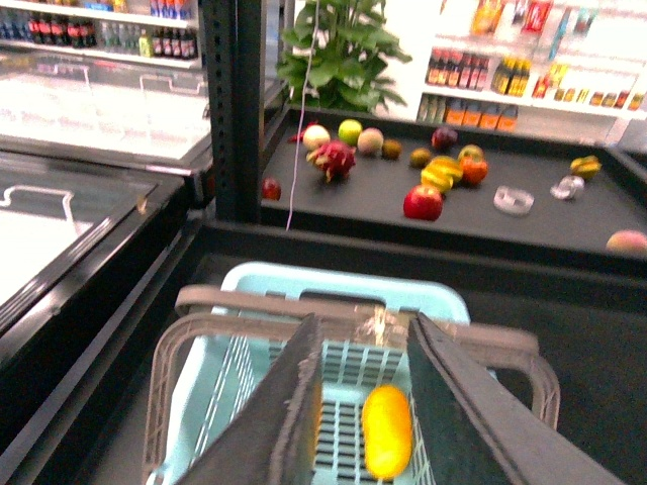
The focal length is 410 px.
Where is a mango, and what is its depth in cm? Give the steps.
Location: (386, 428)
Endpoints: (363, 433), (412, 431)
Span in pixels = √((412 - 363)² + (433 - 431)²) = 49 px
True span ≈ 6.0 cm
Depth = focal length × true span / span in pixels = 410 × 6.0 / 49 = 50.2 cm
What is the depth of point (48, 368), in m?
0.461
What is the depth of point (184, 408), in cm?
33.3
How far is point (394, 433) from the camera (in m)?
0.488
